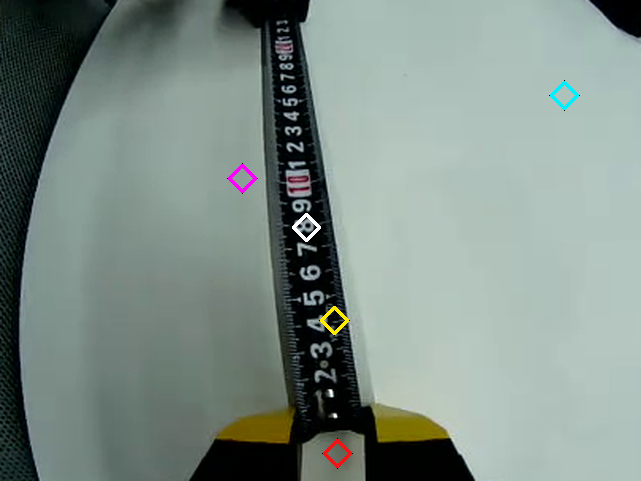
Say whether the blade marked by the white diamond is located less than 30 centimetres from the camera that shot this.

yes

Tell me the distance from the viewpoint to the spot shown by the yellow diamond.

The depth is 12.3 centimetres.

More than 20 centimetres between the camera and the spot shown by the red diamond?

no

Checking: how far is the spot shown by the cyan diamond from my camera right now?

I'd say 18.2 centimetres.

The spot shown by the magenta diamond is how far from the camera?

The spot shown by the magenta diamond sits about 15.8 centimetres away.

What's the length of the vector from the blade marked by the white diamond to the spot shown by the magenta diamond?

Straight line: 4.7 centimetres.

